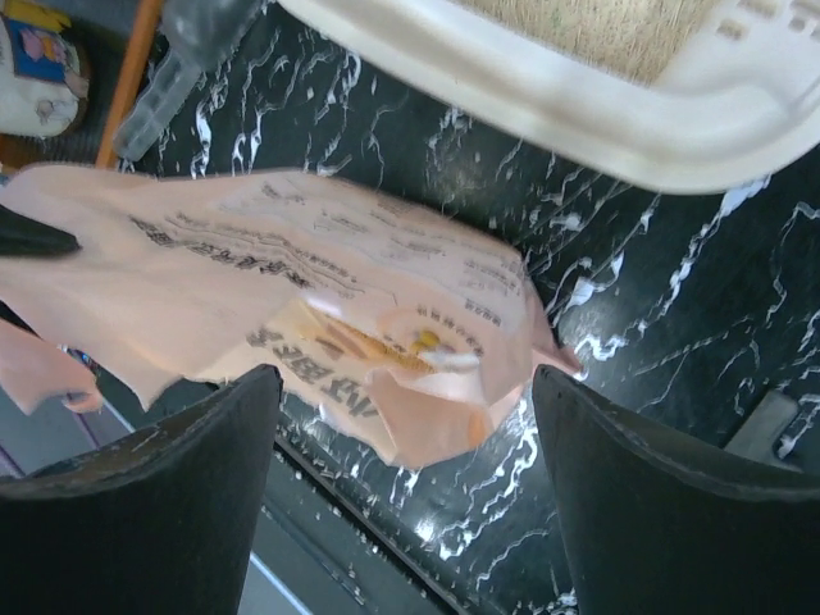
forward gap from the fingertips along the gripper's pointing direction to the bag at [393, 314]: 0.047 meters
